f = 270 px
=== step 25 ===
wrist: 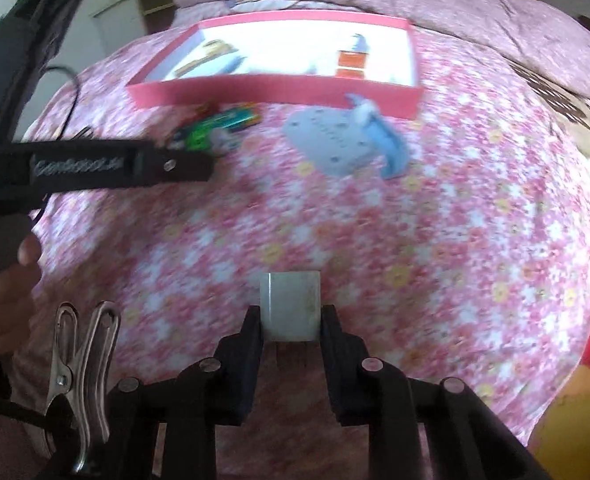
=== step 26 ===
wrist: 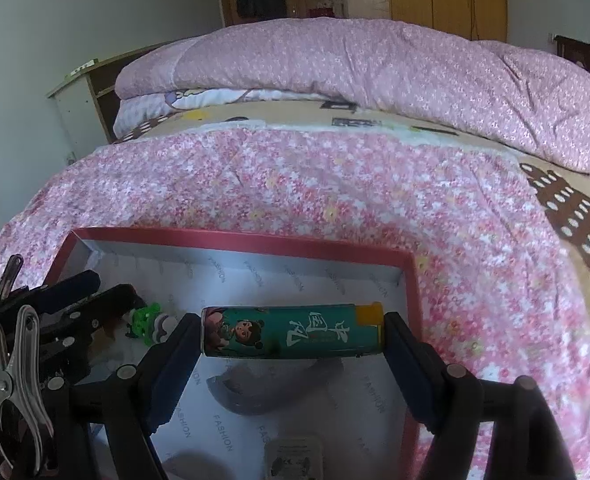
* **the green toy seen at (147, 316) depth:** 148 mm
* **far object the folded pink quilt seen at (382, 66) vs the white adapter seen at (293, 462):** the folded pink quilt
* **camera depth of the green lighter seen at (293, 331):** 105 mm
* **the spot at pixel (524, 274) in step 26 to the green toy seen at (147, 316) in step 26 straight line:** 287 mm
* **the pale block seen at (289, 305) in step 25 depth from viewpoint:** 105 mm
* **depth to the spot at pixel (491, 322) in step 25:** 117 mm
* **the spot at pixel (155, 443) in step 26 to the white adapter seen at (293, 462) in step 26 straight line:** 93 mm
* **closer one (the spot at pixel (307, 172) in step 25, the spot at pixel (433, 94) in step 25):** the spot at pixel (307, 172) in step 25
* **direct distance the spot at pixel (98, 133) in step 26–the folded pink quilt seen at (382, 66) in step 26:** 1330 mm
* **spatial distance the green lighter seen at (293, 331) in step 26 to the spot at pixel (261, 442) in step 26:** 76 mm
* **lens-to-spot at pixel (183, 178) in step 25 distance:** 139 mm
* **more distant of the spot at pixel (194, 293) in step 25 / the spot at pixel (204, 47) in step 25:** the spot at pixel (204, 47) in step 25
